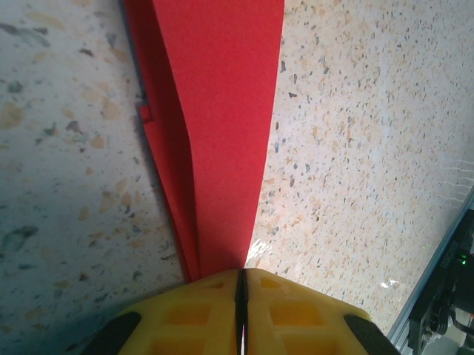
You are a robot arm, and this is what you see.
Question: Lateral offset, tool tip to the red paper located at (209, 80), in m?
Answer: 0.008 metres left.

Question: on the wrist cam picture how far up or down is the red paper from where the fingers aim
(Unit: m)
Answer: 0.062 metres up.

